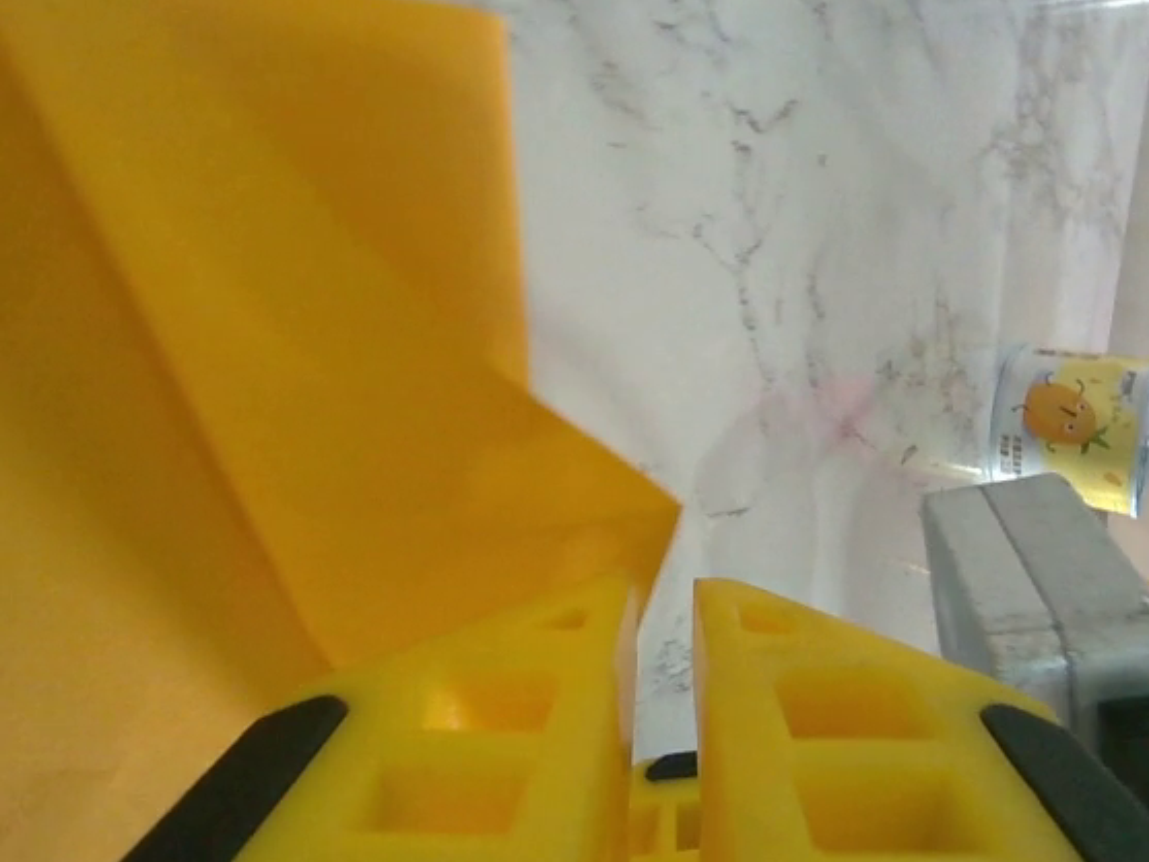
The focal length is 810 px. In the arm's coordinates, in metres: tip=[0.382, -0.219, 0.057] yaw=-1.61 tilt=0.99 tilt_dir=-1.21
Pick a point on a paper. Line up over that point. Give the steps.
Paper: at (269, 289)
Spot straight below the gripper: (415, 528)
Offset right in the picture ≈ -0.020 m
Offset up in the picture ≈ 0.037 m
Picture right, in the arm's axes = (cos(yaw), sin(yaw)) = (cos(-1.61), sin(-1.61)) = (-0.039, -0.999)
Picture up, in the arm's axes = (-sin(yaw), cos(yaw)) = (0.999, -0.039)
Move = offset right × picture right + offset up × picture up = -0.020 × (-0.039, -0.999) + 0.037 × (0.999, -0.039) = (0.038, 0.019) m
New position = tip + move = (0.382, -0.219) + (0.038, 0.019) = (0.420, -0.200) m
Length of the move = √(0.038² + 0.019²) = 0.042 m
Lined up to begin with (within 0.02 m)? 0.042 ≥ 0.02, so no
